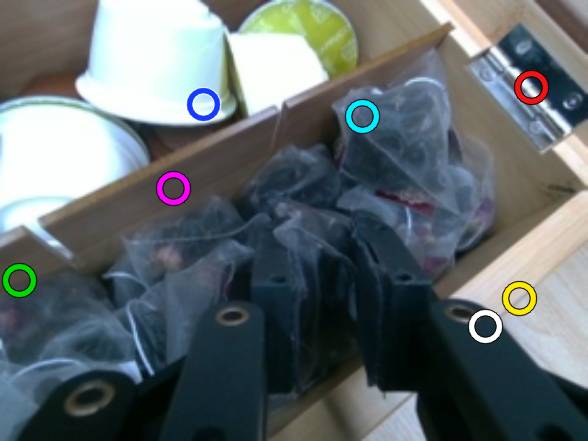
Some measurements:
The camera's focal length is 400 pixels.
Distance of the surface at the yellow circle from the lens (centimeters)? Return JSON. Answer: {"value_cm": 10.5}
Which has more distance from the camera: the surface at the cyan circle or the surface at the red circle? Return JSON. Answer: {"value": "surface at the red circle"}
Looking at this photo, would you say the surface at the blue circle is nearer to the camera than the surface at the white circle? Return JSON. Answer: {"value": false}
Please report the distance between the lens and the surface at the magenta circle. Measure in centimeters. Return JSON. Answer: {"value_cm": 11.1}
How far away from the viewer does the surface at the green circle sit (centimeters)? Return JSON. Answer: {"value_cm": 9.9}
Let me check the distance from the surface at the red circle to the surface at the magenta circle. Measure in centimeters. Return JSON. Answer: {"value_cm": 12.0}
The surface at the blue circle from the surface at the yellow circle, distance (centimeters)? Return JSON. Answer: {"value_cm": 10.7}
